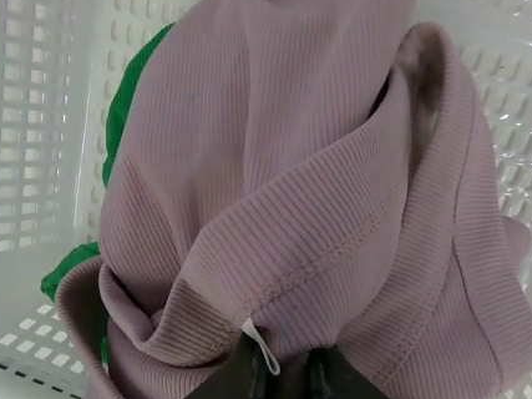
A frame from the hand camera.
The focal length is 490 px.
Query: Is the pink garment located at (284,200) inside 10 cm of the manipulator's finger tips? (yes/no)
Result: Yes
